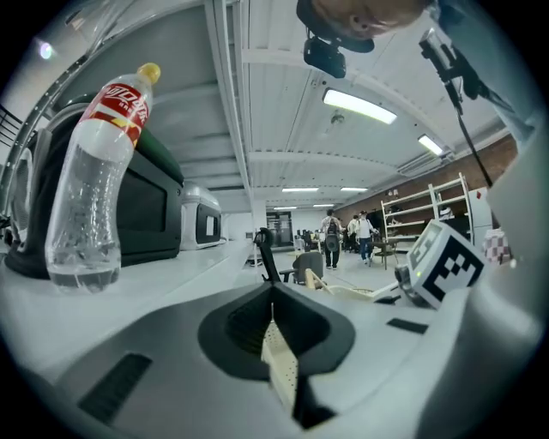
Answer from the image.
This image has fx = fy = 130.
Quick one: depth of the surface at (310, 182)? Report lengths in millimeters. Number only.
4308
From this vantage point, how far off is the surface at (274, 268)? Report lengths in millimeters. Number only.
1031
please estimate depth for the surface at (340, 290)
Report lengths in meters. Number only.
0.298
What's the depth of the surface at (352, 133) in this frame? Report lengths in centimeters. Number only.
200.9
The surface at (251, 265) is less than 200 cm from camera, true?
No.
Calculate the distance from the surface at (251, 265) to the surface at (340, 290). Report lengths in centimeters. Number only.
453.4
